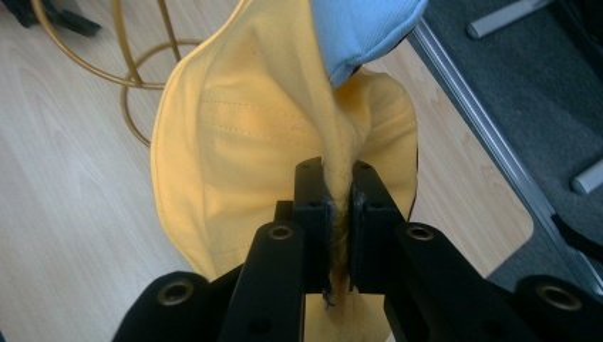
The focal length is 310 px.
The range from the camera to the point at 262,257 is 2.5 in.
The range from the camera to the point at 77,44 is 14.9 in.
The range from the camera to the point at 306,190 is 3.4 in.
